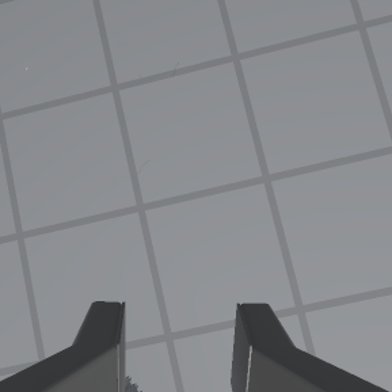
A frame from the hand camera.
**Is the surface at (368, 236) more than 8 cm from where the picture was taken? Reply YES or NO.**
YES

**Estimate depth: the surface at (16, 21). (in centimetres) No need to be exact. Reply in plain English.**
18 cm or so.

**Tell me how far into the scene the surface at (199, 170) sits, measured from the camera. (in centimetres) No need to be exact. Reply in plain English.**
It's about 17 cm away.

**What depth would a depth sensor at the camera report for the surface at (380, 364)? (in centimetres) No need to be exact. Reply in plain English.**
17 cm from the camera.

**Distance of the surface at (199, 170) relative to the surface at (282, 255)? (in centimetres) No need to be exact. Reply in plain English.**
It's about 5 cm.

**What is the depth value of the surface at (37, 279)? (in centimetres) No need to be exact. Reply in plain English.**
The camera is 17 cm from the surface at (37, 279).

